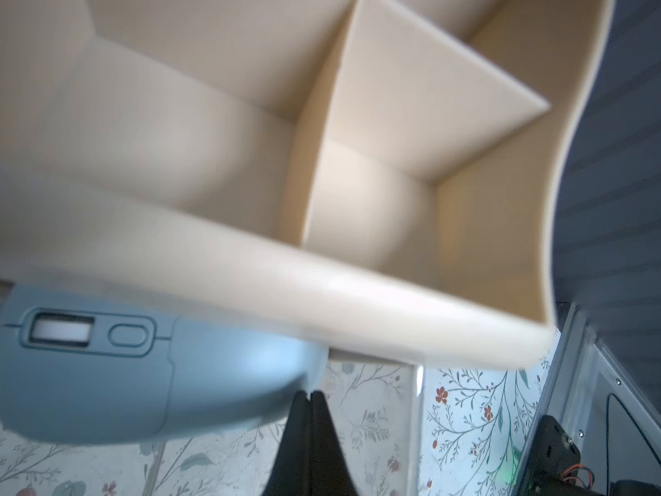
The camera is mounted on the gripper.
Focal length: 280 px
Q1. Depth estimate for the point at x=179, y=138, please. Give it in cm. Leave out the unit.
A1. 5.9

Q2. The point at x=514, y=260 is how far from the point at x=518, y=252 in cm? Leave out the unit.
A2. 0.2

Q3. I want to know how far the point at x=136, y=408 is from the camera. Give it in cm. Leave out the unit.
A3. 7.2

